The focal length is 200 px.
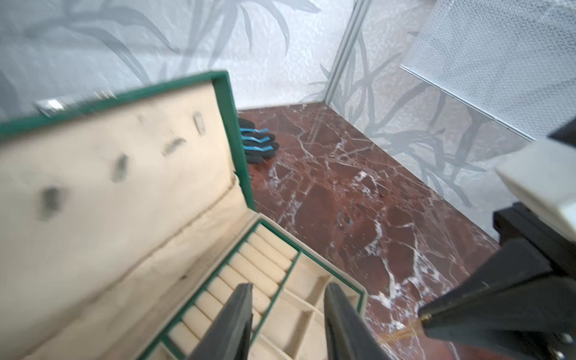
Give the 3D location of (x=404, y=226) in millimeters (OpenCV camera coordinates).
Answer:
(255, 97, 437)

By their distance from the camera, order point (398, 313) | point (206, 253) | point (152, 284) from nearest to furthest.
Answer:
point (152, 284) → point (206, 253) → point (398, 313)

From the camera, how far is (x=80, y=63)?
0.36m

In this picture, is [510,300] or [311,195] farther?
[311,195]

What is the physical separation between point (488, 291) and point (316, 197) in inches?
12.04

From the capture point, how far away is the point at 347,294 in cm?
25.2

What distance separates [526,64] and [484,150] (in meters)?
0.18

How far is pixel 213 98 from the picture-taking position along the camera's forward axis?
0.21 meters

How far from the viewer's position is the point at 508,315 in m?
0.11

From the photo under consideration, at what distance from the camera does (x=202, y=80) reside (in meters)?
0.19

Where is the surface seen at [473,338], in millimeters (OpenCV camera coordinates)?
(122, 98, 131)

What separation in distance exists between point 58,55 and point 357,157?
2.108 feet

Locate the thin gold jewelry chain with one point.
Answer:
[402, 331]

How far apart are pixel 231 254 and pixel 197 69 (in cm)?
43.5

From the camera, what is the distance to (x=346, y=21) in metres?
0.67

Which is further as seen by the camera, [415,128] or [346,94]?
[346,94]

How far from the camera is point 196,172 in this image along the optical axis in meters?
0.21

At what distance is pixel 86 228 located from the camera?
5.44 inches
